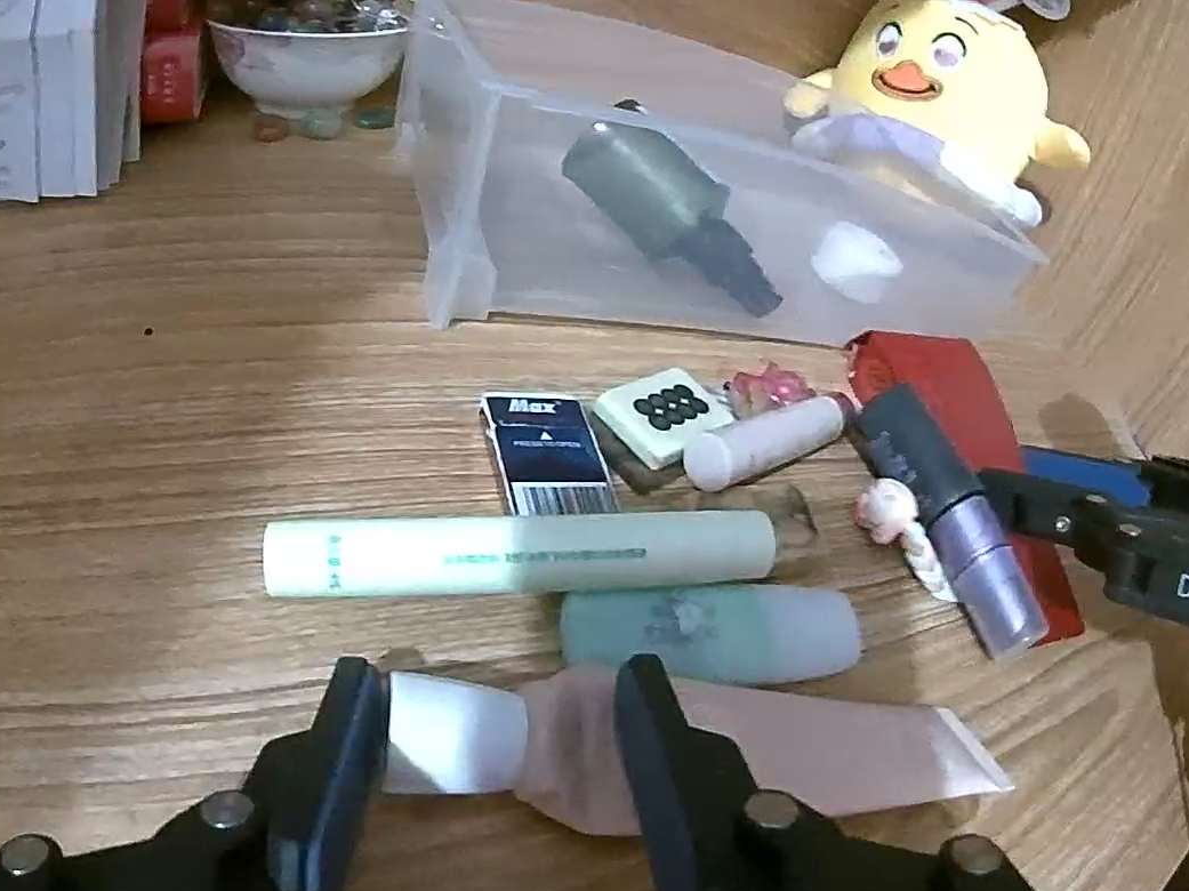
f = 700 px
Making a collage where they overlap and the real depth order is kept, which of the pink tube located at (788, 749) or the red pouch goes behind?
the red pouch
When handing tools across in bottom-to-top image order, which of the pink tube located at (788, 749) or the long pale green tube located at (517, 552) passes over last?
the long pale green tube
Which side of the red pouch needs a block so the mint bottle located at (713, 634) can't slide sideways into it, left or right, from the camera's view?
left
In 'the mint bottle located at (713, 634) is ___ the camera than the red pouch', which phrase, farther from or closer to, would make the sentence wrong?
farther from
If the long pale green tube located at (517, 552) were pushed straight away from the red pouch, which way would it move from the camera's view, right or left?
left
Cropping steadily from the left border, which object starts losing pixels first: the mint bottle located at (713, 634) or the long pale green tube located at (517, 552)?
the long pale green tube
